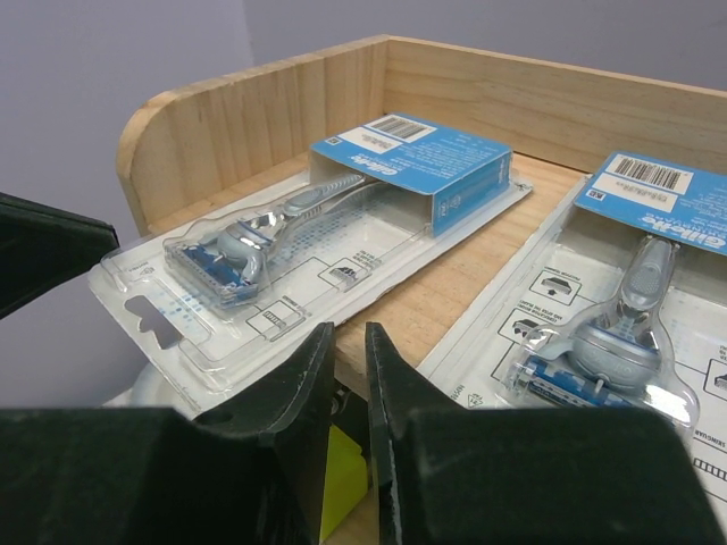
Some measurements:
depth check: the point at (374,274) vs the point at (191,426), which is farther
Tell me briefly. Probably the point at (374,274).
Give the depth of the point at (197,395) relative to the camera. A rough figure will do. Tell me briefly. It's about 5 in away.
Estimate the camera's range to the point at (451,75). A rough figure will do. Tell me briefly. Maybe 11 in.
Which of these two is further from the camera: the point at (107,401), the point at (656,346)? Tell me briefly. the point at (107,401)
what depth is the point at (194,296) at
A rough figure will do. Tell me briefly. The depth is 7 in.
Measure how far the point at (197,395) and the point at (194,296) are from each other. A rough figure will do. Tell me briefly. 2 in or so.
